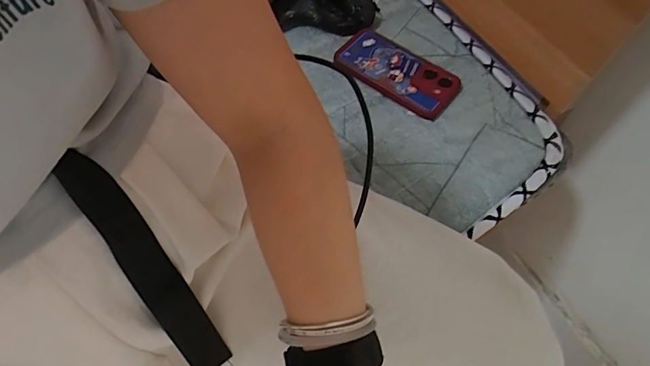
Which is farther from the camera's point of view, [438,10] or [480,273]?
[438,10]

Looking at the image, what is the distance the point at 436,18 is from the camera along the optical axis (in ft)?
2.014

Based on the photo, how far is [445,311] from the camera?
37.8 centimetres

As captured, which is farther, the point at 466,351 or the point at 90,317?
the point at 466,351

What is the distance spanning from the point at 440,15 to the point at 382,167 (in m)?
0.267

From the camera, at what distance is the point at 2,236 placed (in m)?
0.247

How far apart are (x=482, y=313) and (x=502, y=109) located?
0.278 meters

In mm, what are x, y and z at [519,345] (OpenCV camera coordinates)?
(180, 150, 385)

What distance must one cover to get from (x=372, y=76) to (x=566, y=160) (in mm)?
271

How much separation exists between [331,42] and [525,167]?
0.315 metres

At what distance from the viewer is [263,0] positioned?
8.69 inches

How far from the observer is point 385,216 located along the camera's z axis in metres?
0.410

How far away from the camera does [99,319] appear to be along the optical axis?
0.278m

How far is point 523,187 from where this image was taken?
49.6cm

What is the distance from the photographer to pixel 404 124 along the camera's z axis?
0.529 meters

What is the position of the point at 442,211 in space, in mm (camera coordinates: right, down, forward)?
(139, 34, 488)

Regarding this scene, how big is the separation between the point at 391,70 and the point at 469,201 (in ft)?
0.671

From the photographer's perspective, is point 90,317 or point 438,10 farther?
point 438,10

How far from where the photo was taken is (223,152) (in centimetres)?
33.7

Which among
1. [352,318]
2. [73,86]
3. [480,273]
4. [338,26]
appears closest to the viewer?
[73,86]

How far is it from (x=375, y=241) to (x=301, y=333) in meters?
0.142

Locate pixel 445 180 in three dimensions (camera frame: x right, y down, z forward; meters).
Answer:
(0.145, -0.003, 0.499)

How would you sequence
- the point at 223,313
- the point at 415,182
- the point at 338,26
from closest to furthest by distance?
the point at 223,313
the point at 415,182
the point at 338,26
